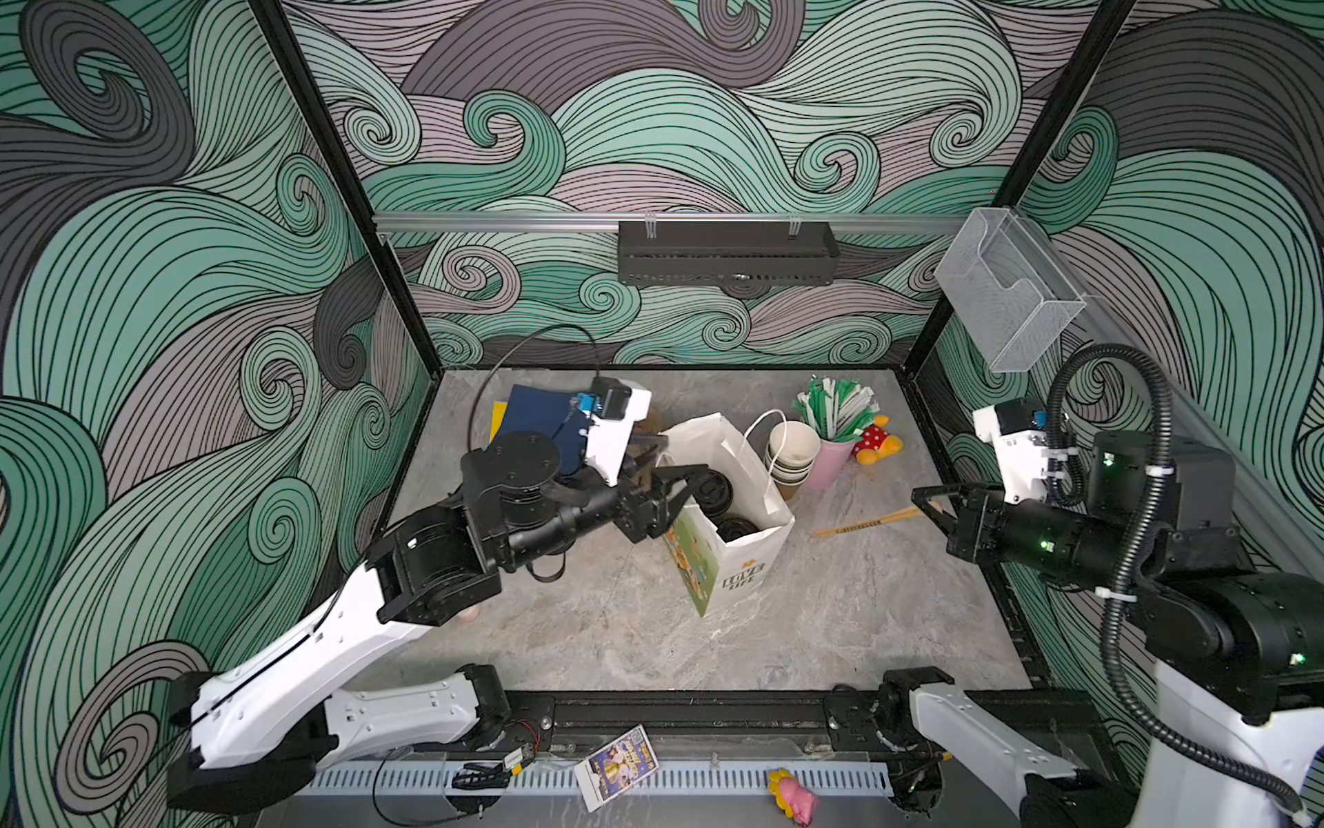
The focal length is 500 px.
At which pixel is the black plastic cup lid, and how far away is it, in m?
(742, 526), 0.825 m
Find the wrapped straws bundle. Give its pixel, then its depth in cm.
(839, 411), 94.6 cm
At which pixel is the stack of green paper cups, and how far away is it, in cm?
(791, 462), 87.2 cm
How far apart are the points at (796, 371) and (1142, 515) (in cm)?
93.9
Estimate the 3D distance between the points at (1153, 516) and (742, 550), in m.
0.416
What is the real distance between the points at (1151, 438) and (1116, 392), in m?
0.495
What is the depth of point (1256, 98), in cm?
56.6
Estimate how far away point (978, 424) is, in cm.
46.9
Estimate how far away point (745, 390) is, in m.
1.192
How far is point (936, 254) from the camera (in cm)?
104.1
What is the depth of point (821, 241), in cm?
97.2
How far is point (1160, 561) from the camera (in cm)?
32.8
